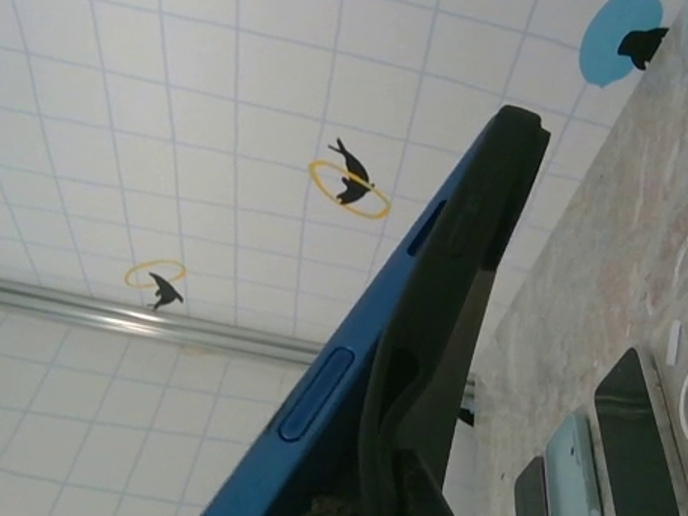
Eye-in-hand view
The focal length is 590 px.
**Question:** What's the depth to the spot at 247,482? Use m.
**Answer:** 0.074

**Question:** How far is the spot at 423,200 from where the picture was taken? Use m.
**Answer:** 0.680

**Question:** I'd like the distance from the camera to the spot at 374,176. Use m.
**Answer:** 0.668

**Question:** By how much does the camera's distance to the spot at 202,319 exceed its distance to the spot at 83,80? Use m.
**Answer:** 0.279

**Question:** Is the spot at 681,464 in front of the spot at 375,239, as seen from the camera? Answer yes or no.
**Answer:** yes

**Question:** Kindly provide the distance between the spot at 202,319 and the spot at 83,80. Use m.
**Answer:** 0.400

